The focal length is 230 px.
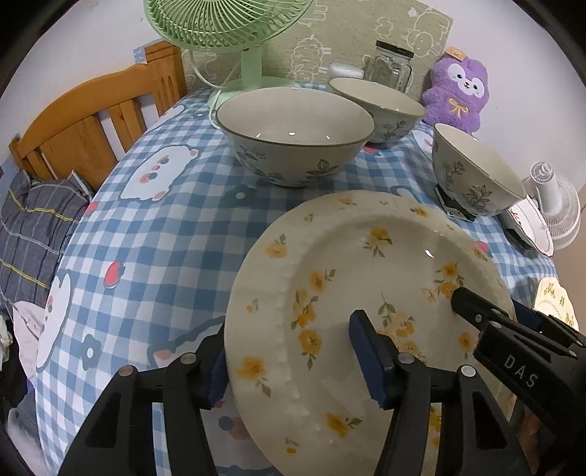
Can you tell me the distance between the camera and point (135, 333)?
0.12 m

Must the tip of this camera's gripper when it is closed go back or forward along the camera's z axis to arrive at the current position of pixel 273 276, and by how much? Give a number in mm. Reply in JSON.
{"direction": "back", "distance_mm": 23}

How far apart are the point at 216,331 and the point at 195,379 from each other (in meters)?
0.06

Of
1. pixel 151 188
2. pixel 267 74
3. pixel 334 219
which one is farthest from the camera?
pixel 267 74

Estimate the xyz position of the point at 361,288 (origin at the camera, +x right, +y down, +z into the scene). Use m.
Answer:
(0.041, 0.020, 0.134)

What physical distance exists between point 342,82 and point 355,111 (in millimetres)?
118

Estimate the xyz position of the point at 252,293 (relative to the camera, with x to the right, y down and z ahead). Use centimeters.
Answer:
(-2.0, 1.7, 10.1)

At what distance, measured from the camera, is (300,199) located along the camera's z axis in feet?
0.63

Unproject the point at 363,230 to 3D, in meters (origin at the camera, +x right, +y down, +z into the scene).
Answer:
(0.044, -0.017, 0.141)

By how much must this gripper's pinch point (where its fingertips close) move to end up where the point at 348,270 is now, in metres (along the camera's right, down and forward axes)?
(0.033, -0.026, 0.005)

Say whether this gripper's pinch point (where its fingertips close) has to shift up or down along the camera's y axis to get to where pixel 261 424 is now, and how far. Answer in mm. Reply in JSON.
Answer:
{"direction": "down", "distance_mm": 32}

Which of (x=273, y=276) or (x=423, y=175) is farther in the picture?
(x=423, y=175)

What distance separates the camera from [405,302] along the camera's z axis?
13.6 cm

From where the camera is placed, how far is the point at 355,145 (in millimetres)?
129

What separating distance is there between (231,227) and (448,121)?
0.45 m

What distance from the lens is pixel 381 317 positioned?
0.428 ft

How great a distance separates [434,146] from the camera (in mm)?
174

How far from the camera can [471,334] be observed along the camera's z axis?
4.52 inches

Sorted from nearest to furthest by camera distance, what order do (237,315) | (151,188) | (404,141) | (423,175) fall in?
1. (237,315)
2. (151,188)
3. (423,175)
4. (404,141)

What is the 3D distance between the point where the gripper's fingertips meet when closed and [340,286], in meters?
0.03

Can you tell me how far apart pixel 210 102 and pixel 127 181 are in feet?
0.67

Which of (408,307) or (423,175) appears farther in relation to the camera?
(423,175)

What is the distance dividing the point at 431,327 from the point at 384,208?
8.9cm

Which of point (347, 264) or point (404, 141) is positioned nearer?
point (347, 264)

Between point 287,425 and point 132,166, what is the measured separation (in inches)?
11.84

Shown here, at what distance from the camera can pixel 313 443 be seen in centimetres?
6.9

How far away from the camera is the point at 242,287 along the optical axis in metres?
0.10
